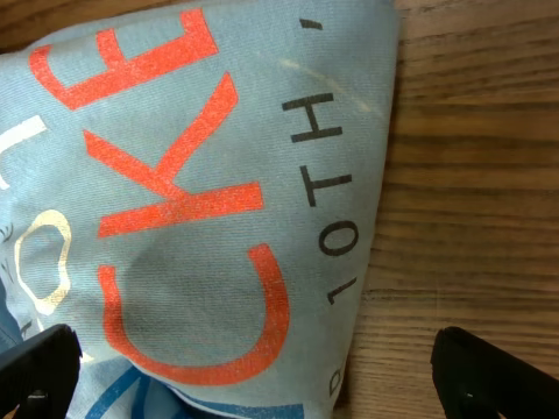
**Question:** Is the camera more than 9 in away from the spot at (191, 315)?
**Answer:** no

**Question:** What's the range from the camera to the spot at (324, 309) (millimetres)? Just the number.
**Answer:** 122

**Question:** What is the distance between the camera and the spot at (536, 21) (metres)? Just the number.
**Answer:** 0.114

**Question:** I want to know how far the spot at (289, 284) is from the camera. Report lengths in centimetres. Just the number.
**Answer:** 11.7

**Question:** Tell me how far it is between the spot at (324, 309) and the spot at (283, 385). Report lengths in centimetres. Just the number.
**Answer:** 2.9

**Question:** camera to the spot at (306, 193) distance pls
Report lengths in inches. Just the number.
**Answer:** 4.4

